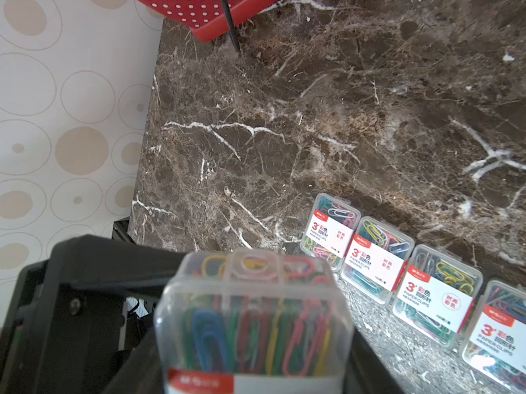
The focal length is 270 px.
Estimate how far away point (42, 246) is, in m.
0.604
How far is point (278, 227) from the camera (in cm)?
37.3
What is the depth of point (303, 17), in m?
0.347
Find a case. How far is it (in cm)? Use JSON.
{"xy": [381, 247], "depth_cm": 26.4}
